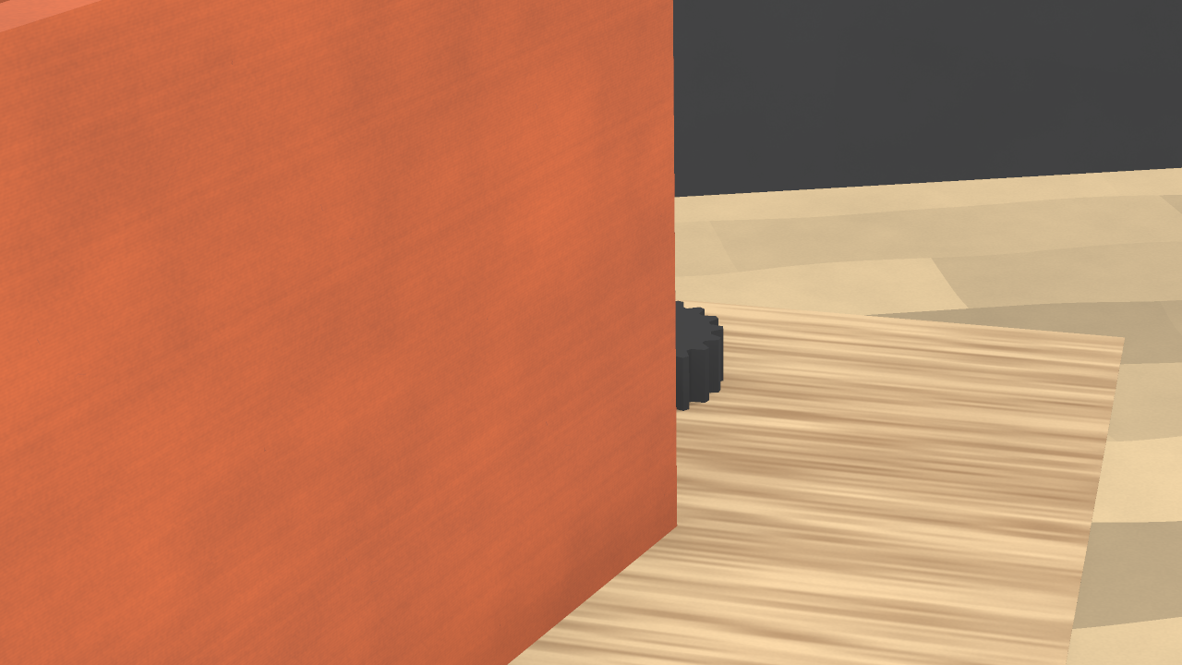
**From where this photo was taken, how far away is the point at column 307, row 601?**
42.3 cm

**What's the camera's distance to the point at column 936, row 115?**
110.3 cm

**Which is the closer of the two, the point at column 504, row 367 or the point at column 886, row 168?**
the point at column 504, row 367

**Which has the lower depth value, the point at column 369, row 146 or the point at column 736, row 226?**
the point at column 369, row 146

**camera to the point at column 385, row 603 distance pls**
44.5 cm

